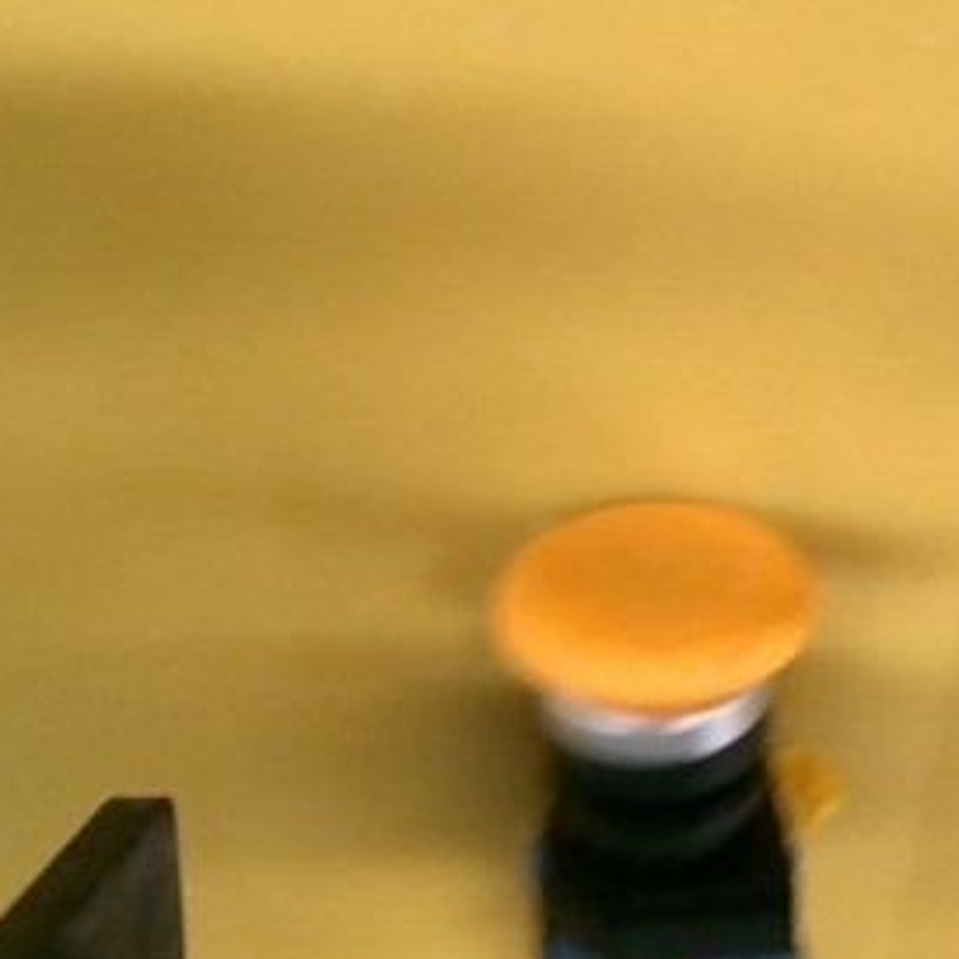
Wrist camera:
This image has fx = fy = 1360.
How wide is the orange-yellow cap @ (663, 607) where the fingers would close on it?
Answer:
38 mm
distance camera the yellow tray @ (232, 75)
Answer:
160 mm
If you measured straight from the orange-yellow cap @ (663, 607) to the yellow tray @ (232, 75) with a ruler, what would you get?
Answer:
81 mm
Compute the depth of the orange-yellow cap @ (663, 607) in camera coordinates.
Answer:
160 mm
